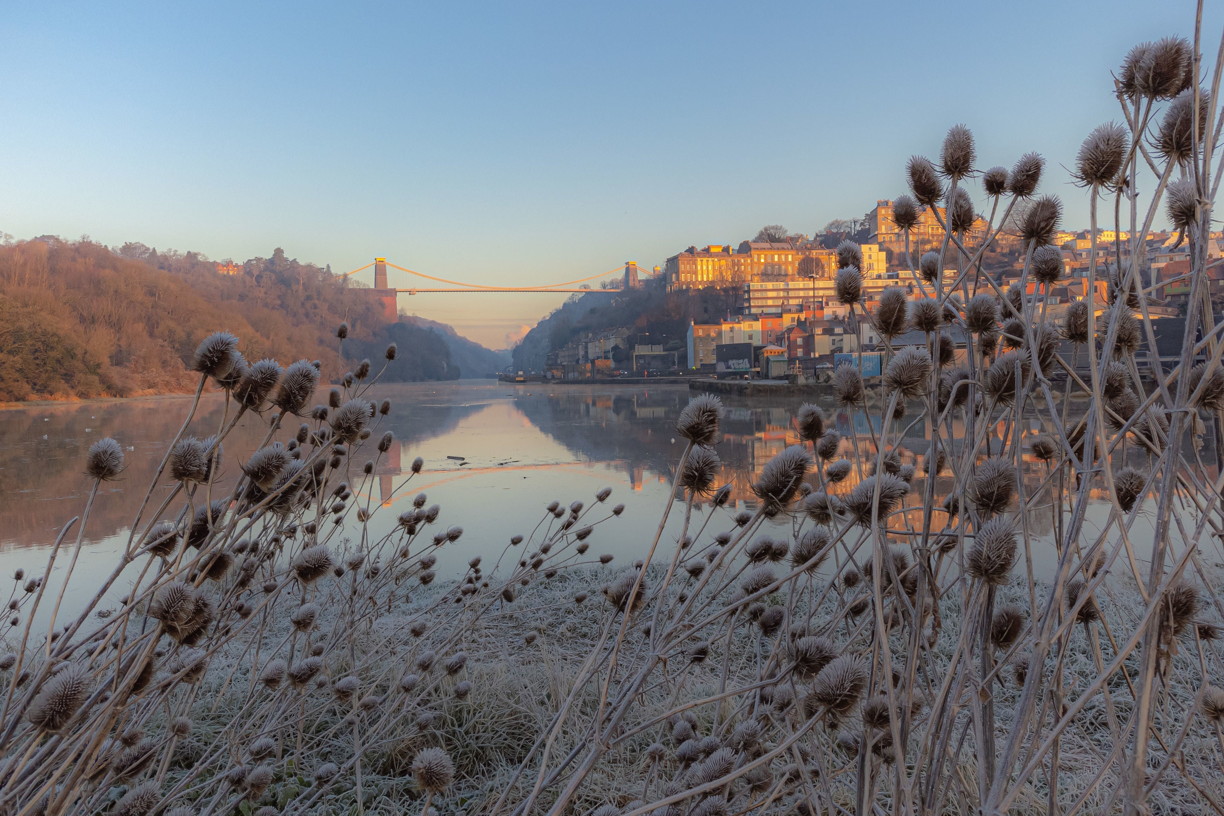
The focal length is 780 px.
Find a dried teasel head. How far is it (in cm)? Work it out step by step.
Position in the image: (1182, 126)
Edges: (1169, 159), (1201, 88)
Size in the image = √((1201 - 1169)² + (159 - 88)²) = 78 px
True size ≈ 7.3 cm
Distance = focal length × true size / size in the image = 780 × 7.3 / 78 = 73.0 cm
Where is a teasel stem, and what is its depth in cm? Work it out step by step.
Position in the image: (166, 459)
Edges: (124, 551), (207, 375)
Size in the image = √((207 - 124)² + (551 - 375)²) = 195 px
True size ≈ 18.2 cm
Distance = focal length × true size / size in the image = 780 × 18.2 / 195 = 72.8 cm
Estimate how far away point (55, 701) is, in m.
0.71
